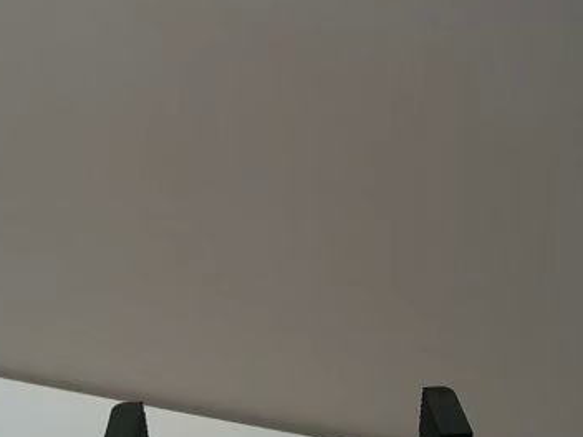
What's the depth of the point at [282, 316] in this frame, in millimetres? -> 418 mm
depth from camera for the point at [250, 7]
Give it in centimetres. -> 35.4 cm
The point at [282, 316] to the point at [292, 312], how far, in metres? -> 0.008 m
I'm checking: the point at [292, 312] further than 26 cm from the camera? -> Yes
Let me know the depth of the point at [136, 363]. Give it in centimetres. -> 45.4 cm
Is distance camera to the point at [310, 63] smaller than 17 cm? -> No
